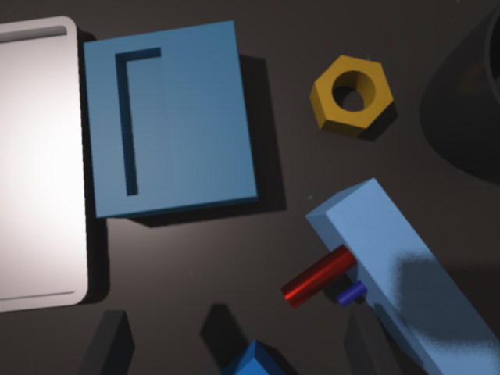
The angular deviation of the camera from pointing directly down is 7 deg.
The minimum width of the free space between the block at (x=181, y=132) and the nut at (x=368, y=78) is 1.6 inches.
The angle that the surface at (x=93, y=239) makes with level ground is 90 deg.
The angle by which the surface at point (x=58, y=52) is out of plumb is 90 deg.
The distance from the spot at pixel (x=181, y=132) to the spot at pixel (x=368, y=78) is 4.3 inches.
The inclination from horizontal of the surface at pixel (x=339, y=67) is 0 deg.
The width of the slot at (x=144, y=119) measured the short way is 1.0 inches.
